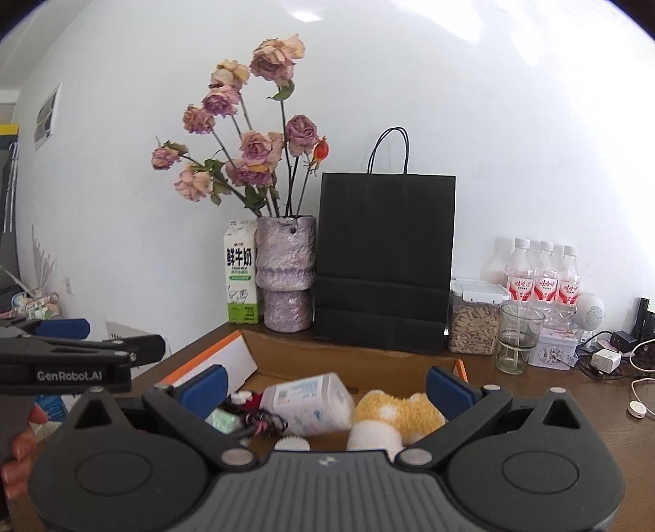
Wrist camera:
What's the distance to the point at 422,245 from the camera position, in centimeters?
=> Roughly 51.0 centimeters
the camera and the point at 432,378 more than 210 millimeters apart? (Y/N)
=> N
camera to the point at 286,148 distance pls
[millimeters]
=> Roughly 483 millimeters
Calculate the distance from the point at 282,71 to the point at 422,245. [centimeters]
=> Roughly 36.8 centimeters
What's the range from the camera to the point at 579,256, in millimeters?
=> Roughly 500 millimeters
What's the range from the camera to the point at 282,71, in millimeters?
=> Roughly 347 millimeters
